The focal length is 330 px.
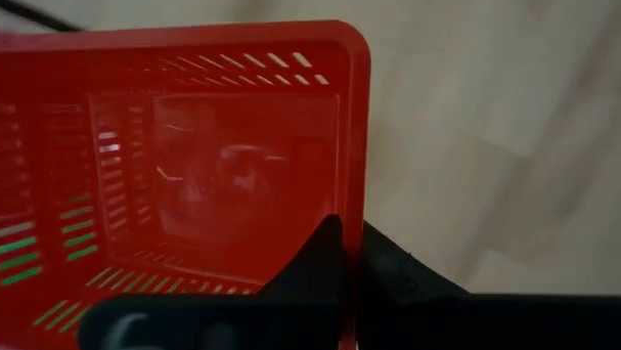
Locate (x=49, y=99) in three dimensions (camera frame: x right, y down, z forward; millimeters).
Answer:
(-147, -42, 187)

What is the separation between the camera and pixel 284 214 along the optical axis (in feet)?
0.64

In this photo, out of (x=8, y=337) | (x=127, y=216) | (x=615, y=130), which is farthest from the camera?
(x=615, y=130)

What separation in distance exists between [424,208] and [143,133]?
0.22 m

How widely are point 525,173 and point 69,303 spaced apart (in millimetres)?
326

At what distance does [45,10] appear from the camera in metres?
0.30

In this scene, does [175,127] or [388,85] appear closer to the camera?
[175,127]

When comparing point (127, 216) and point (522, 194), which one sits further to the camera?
point (522, 194)

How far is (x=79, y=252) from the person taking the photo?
20.6cm

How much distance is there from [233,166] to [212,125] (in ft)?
0.09

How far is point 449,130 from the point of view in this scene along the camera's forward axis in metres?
0.27

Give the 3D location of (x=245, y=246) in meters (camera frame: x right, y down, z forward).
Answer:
(-0.040, 0.044, 0.205)

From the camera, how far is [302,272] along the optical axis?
67mm

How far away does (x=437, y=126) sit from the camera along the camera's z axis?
26.7 cm

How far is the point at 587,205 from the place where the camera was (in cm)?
25.9

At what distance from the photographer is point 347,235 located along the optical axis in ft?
0.28

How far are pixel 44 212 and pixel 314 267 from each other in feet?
0.64

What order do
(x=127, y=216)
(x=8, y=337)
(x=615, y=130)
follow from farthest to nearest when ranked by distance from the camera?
(x=615, y=130) → (x=127, y=216) → (x=8, y=337)

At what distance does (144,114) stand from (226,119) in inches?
2.14

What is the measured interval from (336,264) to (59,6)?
362 mm

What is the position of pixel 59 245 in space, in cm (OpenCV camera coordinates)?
(-14.9, 4.2, 19.7)

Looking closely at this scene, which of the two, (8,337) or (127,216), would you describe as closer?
(8,337)

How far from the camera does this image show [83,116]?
0.21 m
